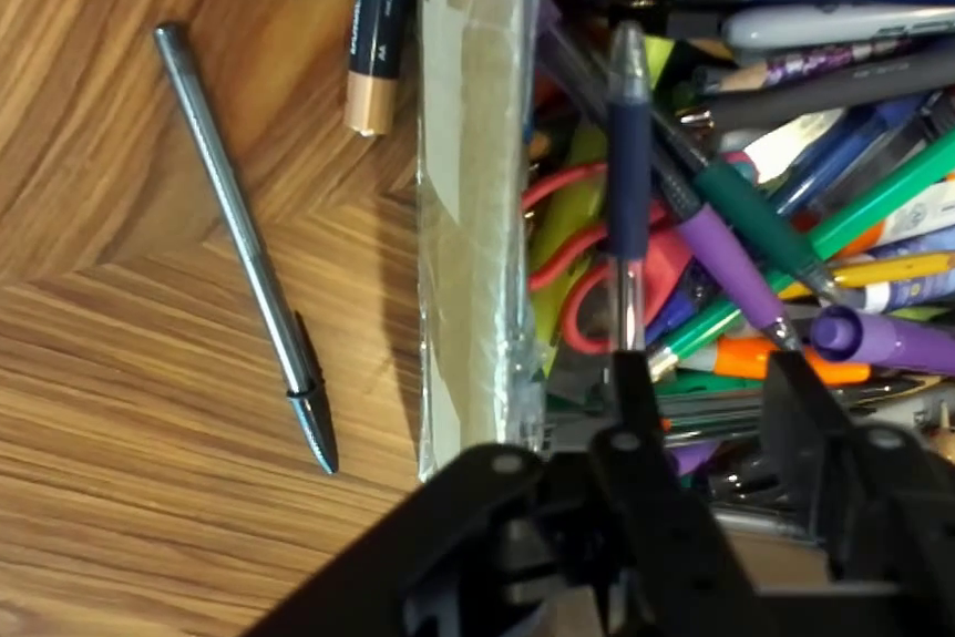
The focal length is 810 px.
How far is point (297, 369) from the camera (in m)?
0.261
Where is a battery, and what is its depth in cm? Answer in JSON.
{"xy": [379, 44], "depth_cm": 22.4}
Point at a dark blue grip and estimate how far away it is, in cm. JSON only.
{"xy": [630, 165], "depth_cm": 19.0}
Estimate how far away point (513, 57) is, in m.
0.147
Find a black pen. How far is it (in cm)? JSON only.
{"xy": [238, 230], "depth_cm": 24.0}
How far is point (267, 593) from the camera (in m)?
0.298
